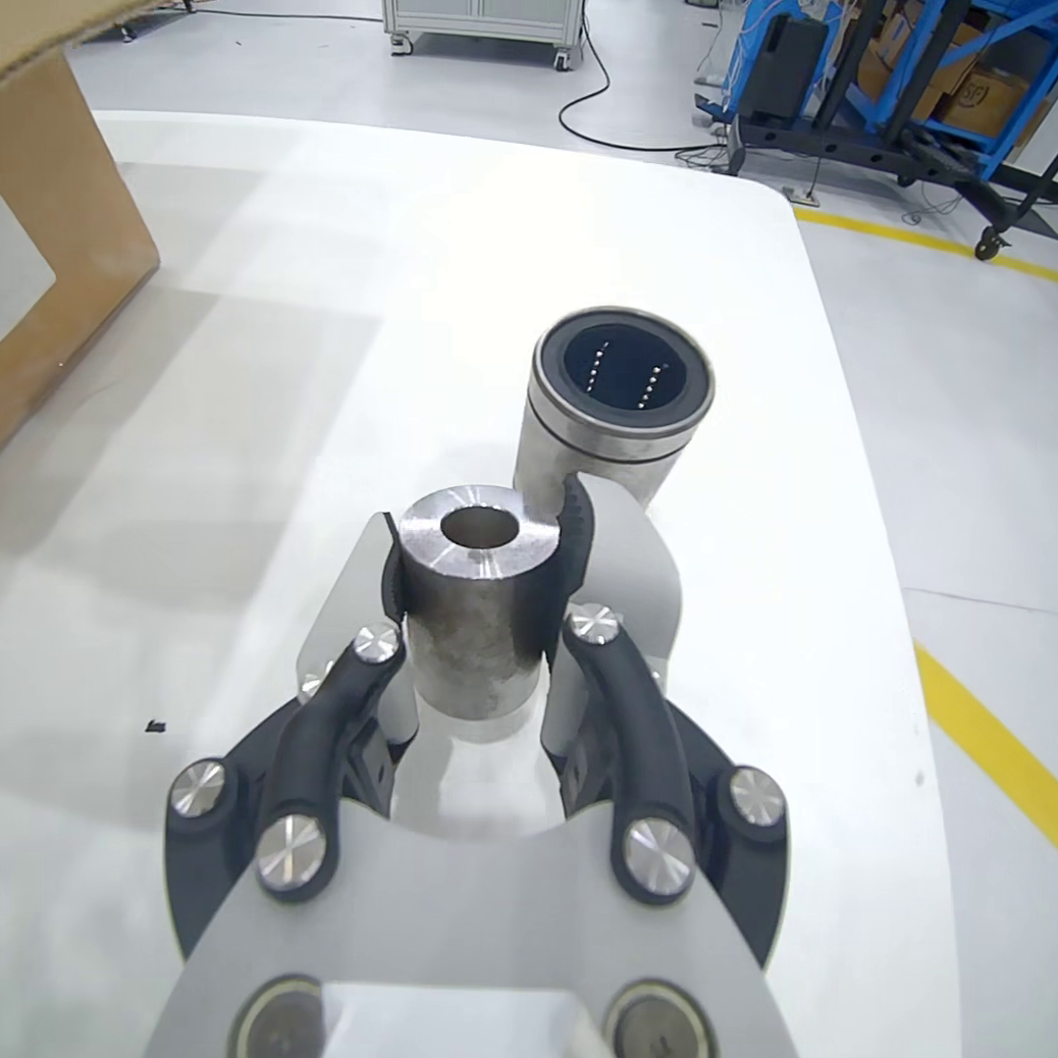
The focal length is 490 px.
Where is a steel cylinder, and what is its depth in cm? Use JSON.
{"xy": [465, 640], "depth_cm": 11.0}
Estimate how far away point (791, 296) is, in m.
0.267
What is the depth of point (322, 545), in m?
0.180
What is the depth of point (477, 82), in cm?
205.8
